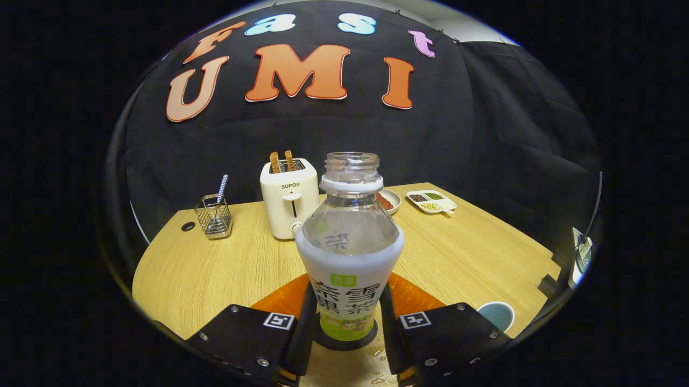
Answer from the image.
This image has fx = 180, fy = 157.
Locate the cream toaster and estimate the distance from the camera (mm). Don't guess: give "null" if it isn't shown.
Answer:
(289, 200), 305 mm
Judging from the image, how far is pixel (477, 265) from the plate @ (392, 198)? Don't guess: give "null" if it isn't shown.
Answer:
Straight line: 370 mm.
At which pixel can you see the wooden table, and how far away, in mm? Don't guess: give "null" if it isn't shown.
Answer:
(215, 269), 250 mm
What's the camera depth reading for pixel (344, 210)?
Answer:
About 82 mm from the camera.
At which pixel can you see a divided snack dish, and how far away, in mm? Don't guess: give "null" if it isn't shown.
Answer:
(431, 201), 559 mm
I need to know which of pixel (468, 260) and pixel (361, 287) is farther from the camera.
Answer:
I think pixel (468, 260).
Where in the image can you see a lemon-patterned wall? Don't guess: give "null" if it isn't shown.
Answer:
null
